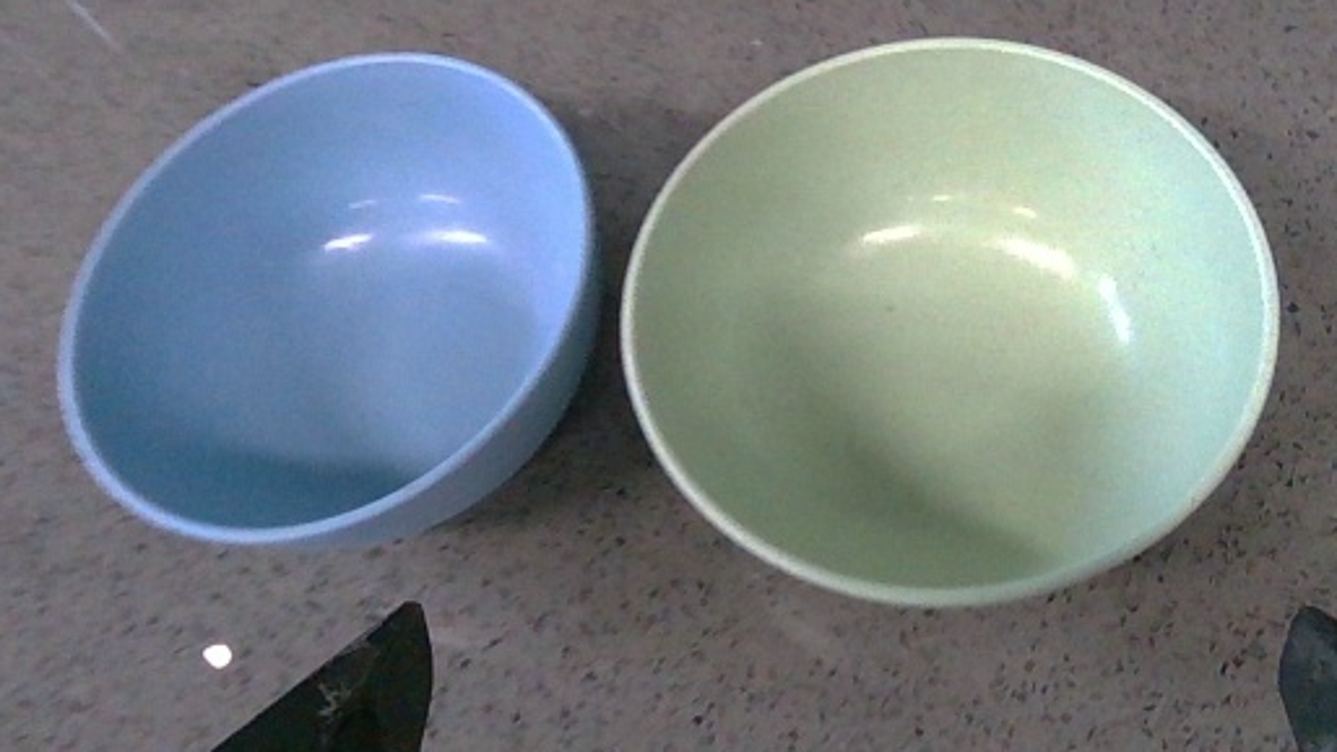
Give your best guess for how wide the green bowl is. Measure in mm. Tell me briefly.
About 130 mm.
depth of the green bowl
Measure in mm. Answer in a sentence.
Its depth is about 270 mm.
